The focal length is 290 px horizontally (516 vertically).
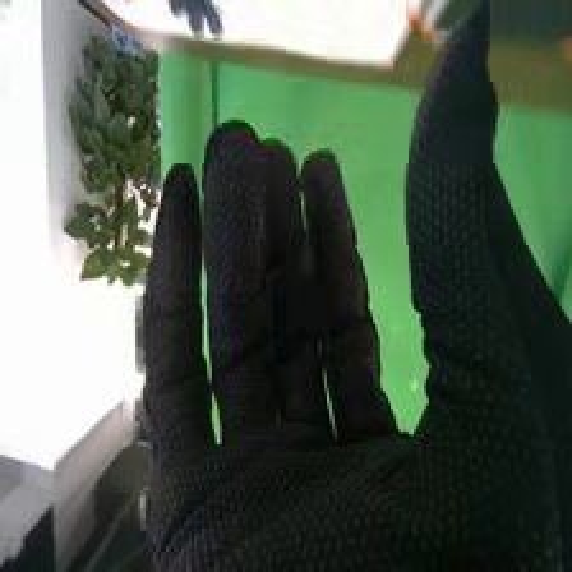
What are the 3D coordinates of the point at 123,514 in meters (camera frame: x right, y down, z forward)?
(-1.527, 1.199, 2.646)

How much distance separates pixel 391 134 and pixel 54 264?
9.001ft

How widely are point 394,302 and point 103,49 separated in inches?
105.91

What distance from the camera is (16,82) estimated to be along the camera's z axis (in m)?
2.128

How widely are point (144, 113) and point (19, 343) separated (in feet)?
4.962

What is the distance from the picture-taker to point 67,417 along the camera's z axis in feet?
8.830

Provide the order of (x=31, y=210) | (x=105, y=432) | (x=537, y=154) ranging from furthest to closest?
(x=105, y=432), (x=31, y=210), (x=537, y=154)

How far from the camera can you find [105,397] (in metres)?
3.123

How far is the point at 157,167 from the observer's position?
2781mm

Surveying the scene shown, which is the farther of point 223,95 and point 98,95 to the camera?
point 98,95

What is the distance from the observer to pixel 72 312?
2.643 m

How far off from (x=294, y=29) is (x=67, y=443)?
335.8cm

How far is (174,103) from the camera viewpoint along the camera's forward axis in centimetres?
117.9

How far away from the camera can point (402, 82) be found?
0.358m

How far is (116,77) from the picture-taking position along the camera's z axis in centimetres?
245.6

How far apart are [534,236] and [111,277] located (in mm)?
3084

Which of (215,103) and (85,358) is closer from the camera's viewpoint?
(215,103)

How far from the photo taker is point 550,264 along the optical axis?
1.029 metres

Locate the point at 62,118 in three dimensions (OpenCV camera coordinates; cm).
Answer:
(-187.0, -77.0, 236.2)

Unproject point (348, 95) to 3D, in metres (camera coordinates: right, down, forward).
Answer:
(0.233, -0.413, 1.122)

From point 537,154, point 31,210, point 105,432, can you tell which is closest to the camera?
point 537,154

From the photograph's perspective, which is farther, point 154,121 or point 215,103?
point 154,121

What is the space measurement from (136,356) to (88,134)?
5.394ft
